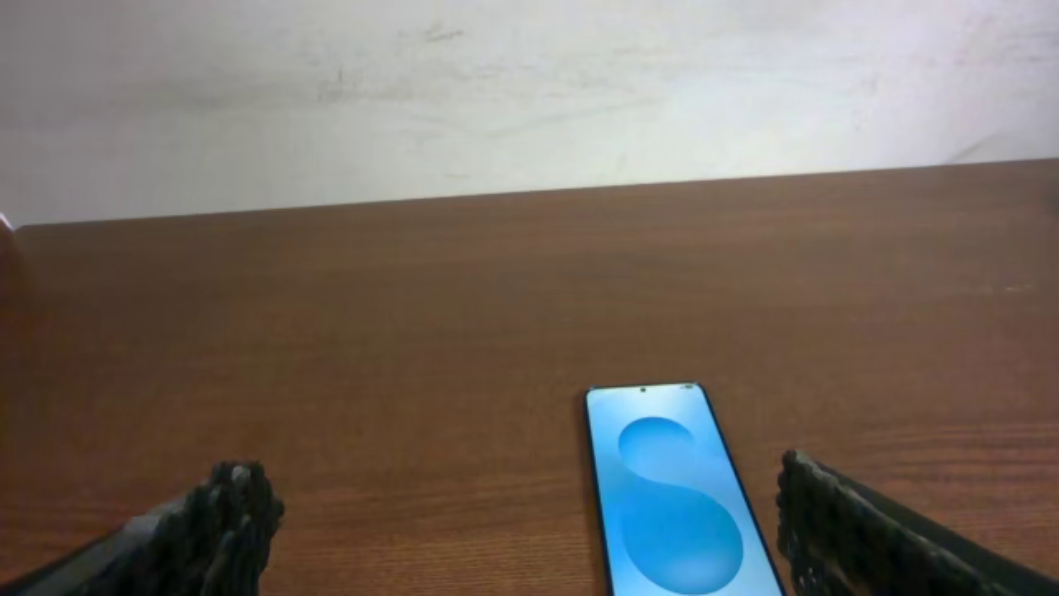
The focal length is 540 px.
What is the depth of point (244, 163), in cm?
59.9
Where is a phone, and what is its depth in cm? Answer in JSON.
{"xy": [682, 532], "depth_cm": 26.6}
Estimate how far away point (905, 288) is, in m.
0.436
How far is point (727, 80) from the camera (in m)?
0.568
